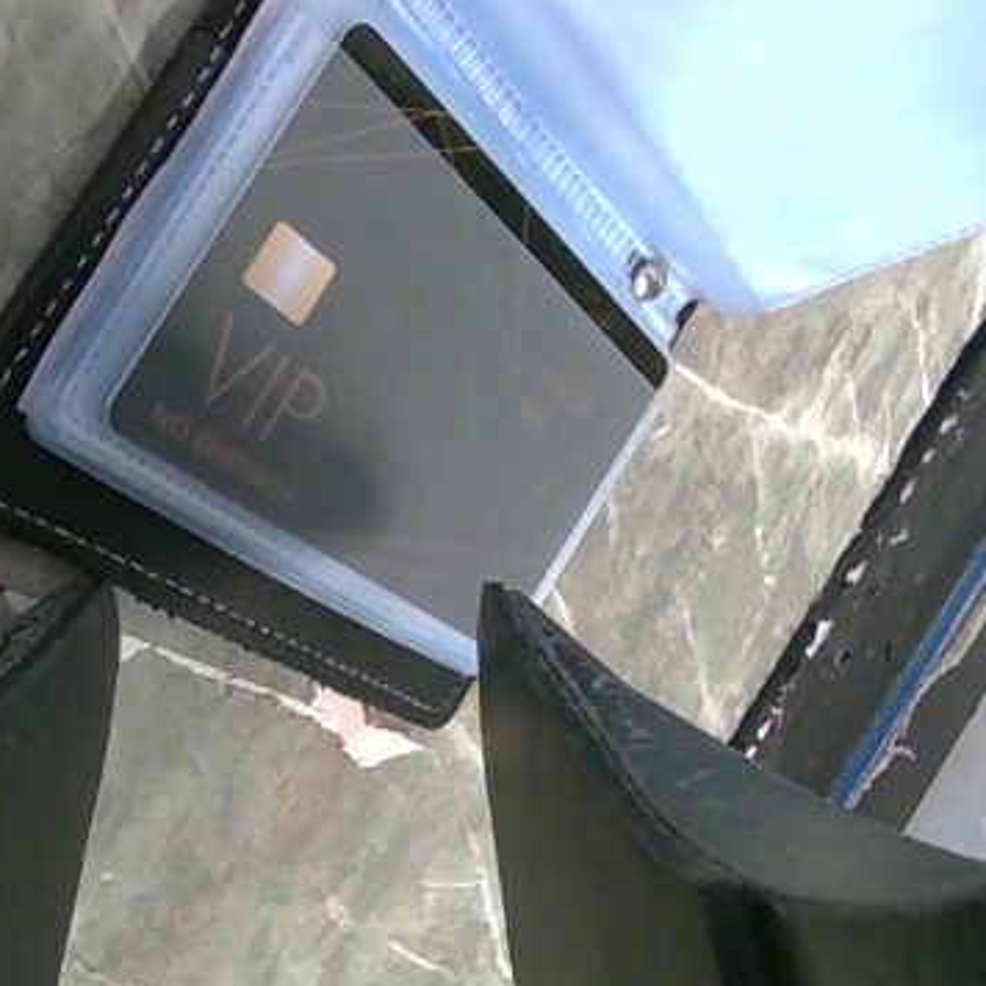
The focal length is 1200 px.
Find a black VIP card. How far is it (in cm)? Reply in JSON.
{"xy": [397, 378], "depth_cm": 15.5}
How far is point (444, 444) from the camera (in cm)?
16.5
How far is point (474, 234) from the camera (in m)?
0.154
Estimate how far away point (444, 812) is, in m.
0.218
